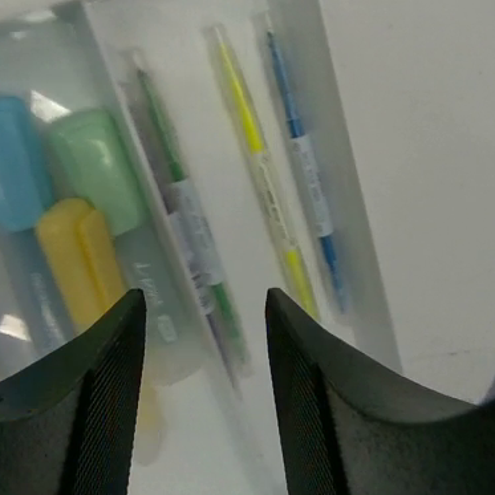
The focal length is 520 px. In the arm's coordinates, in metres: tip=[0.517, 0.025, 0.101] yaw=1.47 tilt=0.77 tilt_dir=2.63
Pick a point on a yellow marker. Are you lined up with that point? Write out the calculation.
Yellow marker: at (74, 260)
Spot straight below the gripper: (150, 244)
Gap right in the picture: about -0.031 m
Gap up in the picture: about 0.000 m
Picture right, in the arm's axes = (cos(yaw), sin(yaw)) = (cos(1.47), sin(1.47)) = (0.101, 0.995)
Picture up, in the arm's axes = (-sin(yaw), cos(yaw)) = (-0.995, 0.101)
Move = gap right * picture right + gap up * picture up = -0.031 * (0.101, 0.995) + 0.000 * (-0.995, 0.101) = (-0.003, -0.031) m
Target = tip + move = (0.517, 0.025) + (-0.003, -0.031) = (0.514, -0.006) m
Length of the move = sqrt((-0.003)^2 + (-0.031)^2) = 0.031 m
Lined up (within 0.02 m)? 0.031 >= 0.02, so no
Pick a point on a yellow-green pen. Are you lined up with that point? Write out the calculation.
Yellow-green pen: at (256, 171)
Spot straight below the gripper: (150, 244)
Gap right in the picture: about 0.051 m
Gap up in the picture: about 0.027 m
Picture right, in the arm's axes = (cos(yaw), sin(yaw)) = (cos(1.47), sin(1.47)) = (0.101, 0.995)
Picture up, in the arm's axes = (-sin(yaw), cos(yaw)) = (-0.995, 0.101)
Move = gap right * picture right + gap up * picture up = 0.051 * (0.101, 0.995) + 0.027 * (-0.995, 0.101) = (-0.022, 0.053) m
Target = tip + move = (0.517, 0.025) + (-0.022, 0.053) = (0.495, 0.078) m
Length of the move = sqrt((-0.022)^2 + 0.053^2) = 0.057 m
Lined up (within 0.02 m)? 0.057 >= 0.02, so no
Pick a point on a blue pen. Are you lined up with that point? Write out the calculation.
Blue pen: at (309, 185)
Spot straight below the gripper: (150, 244)
Gap right in the picture: about 0.074 m
Gap up in the picture: about 0.021 m
Picture right, in the arm's axes = (cos(yaw), sin(yaw)) = (cos(1.47), sin(1.47)) = (0.101, 0.995)
Picture up, in the arm's axes = (-sin(yaw), cos(yaw)) = (-0.995, 0.101)
Move = gap right * picture right + gap up * picture up = 0.074 * (0.101, 0.995) + 0.021 * (-0.995, 0.101) = (-0.013, 0.076) m
Target = tip + move = (0.517, 0.025) + (-0.013, 0.076) = (0.504, 0.101) m
Length of the move = sqrt((-0.013)^2 + 0.076^2) = 0.077 m
Lined up (within 0.02 m)? 0.077 >= 0.02, so no
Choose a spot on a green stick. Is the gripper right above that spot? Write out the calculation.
Green stick: at (187, 209)
Spot straight below the gripper: (150, 244)
Gap right in the picture: about 0.018 m
Gap up in the picture: about 0.013 m
Picture right, in the arm's axes = (cos(yaw), sin(yaw)) = (cos(1.47), sin(1.47)) = (0.101, 0.995)
Picture up, in the arm's axes = (-sin(yaw), cos(yaw)) = (-0.995, 0.101)
Move = gap right * picture right + gap up * picture up = 0.018 * (0.101, 0.995) + 0.013 * (-0.995, 0.101) = (-0.011, 0.019) m
Target = tip + move = (0.517, 0.025) + (-0.011, 0.019) = (0.506, 0.044) m
Length of the move = sqrt((-0.011)^2 + 0.019^2) = 0.022 m
Lined up (within 0.02 m)? 0.022 >= 0.02, so no
